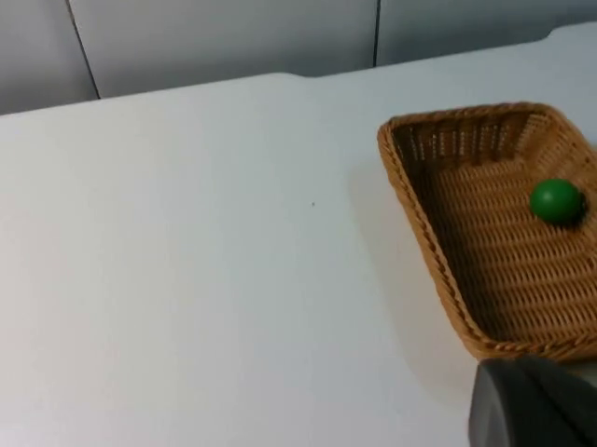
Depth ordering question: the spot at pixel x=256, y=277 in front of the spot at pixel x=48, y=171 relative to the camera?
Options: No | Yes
Yes
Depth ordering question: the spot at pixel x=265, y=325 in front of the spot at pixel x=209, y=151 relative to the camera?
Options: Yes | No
Yes
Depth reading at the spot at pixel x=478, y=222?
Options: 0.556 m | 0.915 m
0.556 m
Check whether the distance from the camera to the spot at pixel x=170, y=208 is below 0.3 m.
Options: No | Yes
No
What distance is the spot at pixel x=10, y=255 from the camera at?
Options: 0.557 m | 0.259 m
0.557 m
